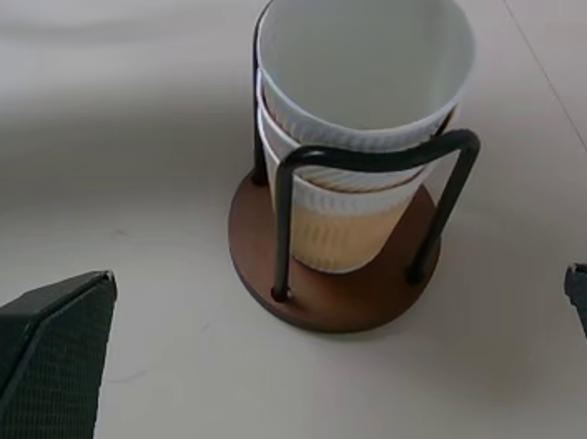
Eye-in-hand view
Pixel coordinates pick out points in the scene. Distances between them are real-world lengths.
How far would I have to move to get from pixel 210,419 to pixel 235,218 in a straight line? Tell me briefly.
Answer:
The Euclidean distance from pixel 210,419 to pixel 235,218 measures 9.2 centimeters.
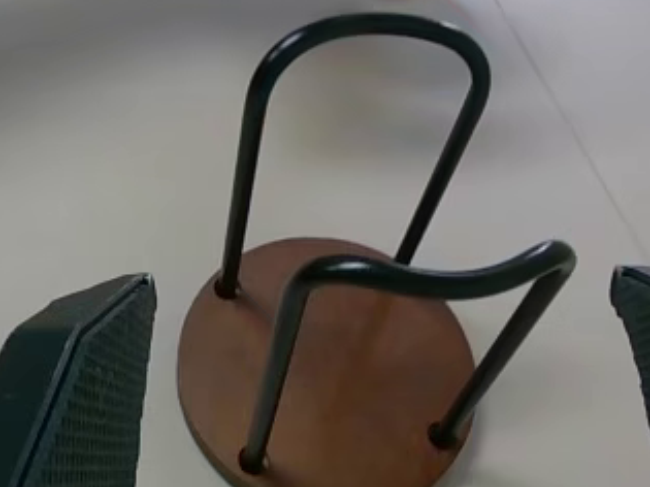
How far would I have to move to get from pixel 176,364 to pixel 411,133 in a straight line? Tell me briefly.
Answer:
The Euclidean distance from pixel 176,364 to pixel 411,133 measures 15.4 centimeters.
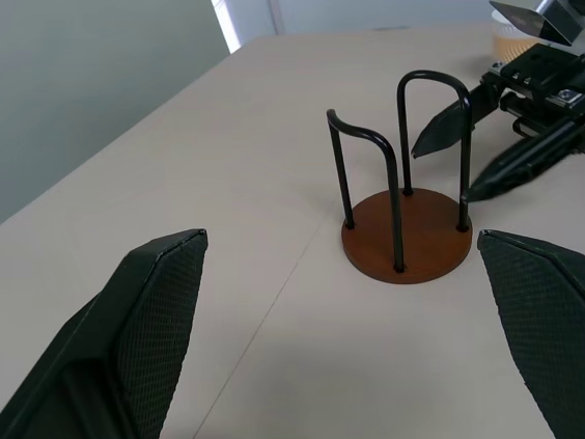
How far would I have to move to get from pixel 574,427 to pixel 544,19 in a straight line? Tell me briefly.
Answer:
The Euclidean distance from pixel 574,427 to pixel 544,19 measures 23.0 centimeters.
